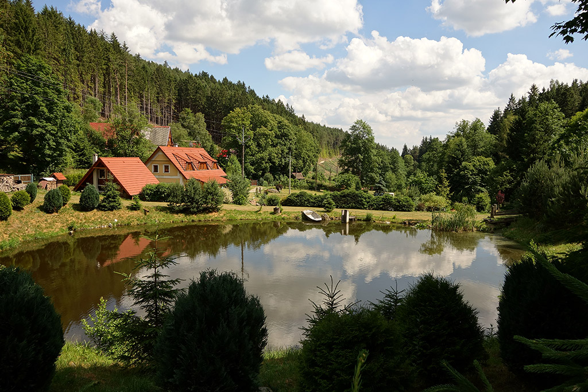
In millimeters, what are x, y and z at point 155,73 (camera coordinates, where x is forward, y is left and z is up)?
(73250, 30151, 26829)

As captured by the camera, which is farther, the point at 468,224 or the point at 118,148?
the point at 118,148

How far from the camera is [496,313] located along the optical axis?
10.3 metres

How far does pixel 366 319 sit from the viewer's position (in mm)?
3836

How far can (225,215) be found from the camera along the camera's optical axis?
2817cm

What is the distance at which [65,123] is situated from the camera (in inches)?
1169

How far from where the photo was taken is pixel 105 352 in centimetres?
613

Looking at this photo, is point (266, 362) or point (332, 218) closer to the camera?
point (266, 362)

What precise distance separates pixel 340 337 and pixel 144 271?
490 inches

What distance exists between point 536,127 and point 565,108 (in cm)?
1424

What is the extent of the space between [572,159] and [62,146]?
36672mm

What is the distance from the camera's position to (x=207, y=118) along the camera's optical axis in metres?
72.2

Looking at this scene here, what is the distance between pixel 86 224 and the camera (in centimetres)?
2252

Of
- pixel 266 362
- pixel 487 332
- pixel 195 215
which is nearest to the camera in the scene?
pixel 266 362

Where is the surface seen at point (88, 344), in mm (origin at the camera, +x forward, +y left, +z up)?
(7883, 4837, -3494)

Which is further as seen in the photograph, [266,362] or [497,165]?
[497,165]

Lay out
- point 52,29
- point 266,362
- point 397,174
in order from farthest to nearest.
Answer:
1. point 397,174
2. point 52,29
3. point 266,362

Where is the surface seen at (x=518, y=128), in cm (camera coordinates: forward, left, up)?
(3072, -2058, 620)

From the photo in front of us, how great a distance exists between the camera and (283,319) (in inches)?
392

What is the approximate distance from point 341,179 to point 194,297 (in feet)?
140

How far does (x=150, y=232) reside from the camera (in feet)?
73.6

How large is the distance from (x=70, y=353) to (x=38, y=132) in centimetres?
2788

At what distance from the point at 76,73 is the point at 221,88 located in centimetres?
3251
